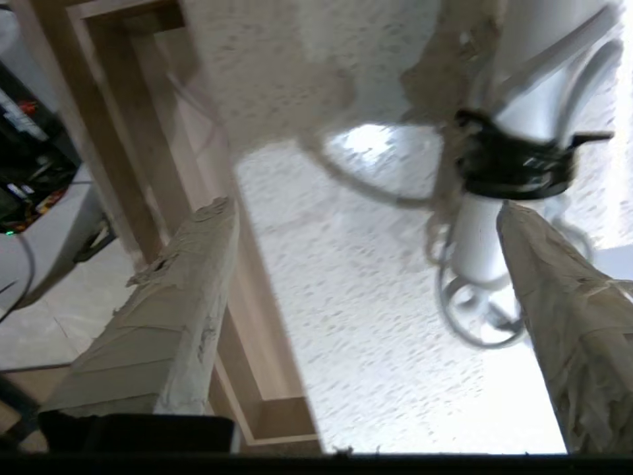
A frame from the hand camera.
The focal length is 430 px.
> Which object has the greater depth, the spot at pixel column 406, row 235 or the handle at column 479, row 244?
The spot at pixel column 406, row 235.
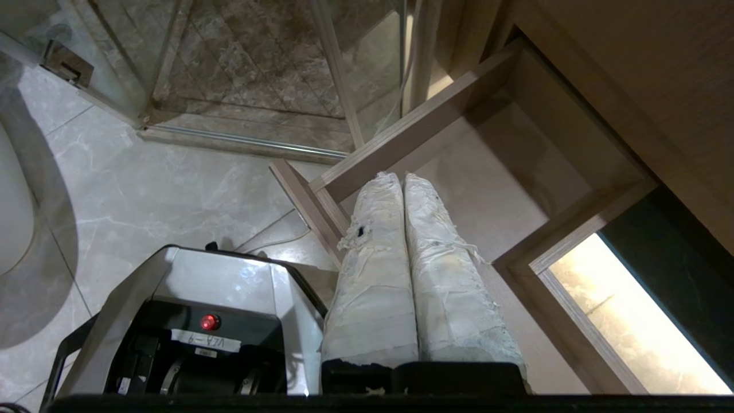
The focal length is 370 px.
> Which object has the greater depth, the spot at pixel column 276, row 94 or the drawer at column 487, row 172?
The spot at pixel column 276, row 94.
